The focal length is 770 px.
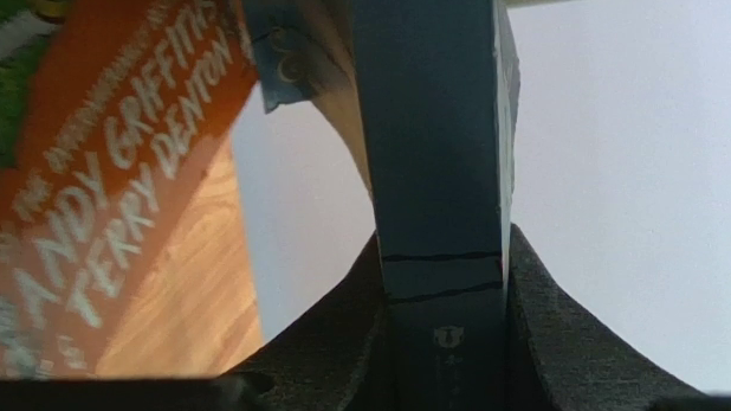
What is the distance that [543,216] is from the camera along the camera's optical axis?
2.962 feet

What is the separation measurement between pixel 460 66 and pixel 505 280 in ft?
0.120

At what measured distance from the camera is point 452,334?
3.80 inches

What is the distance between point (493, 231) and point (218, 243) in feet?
2.301

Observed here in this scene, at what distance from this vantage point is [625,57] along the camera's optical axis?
2.843 feet

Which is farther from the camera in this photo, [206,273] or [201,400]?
[206,273]

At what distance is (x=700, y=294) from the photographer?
0.905 meters

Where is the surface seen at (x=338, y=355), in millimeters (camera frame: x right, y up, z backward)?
(-3, -16, -86)

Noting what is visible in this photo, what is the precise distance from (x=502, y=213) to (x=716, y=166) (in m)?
0.890

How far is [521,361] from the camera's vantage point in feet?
0.266

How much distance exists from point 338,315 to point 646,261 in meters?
0.877

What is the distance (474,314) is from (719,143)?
885mm

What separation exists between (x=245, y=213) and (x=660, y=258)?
1.621ft

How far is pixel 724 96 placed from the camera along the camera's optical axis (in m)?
0.864

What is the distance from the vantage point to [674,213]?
2.924 ft

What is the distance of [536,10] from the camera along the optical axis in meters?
0.866

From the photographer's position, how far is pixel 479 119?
0.080 m

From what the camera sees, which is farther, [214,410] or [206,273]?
[206,273]

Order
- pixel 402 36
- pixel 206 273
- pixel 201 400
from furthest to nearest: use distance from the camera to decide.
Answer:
pixel 206 273
pixel 402 36
pixel 201 400

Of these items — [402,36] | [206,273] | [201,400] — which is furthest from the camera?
[206,273]

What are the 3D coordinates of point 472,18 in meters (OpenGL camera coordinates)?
(0.011, 0.019, -0.074)

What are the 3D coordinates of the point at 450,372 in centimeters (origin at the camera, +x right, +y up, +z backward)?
(1.1, -2.1, -10.0)
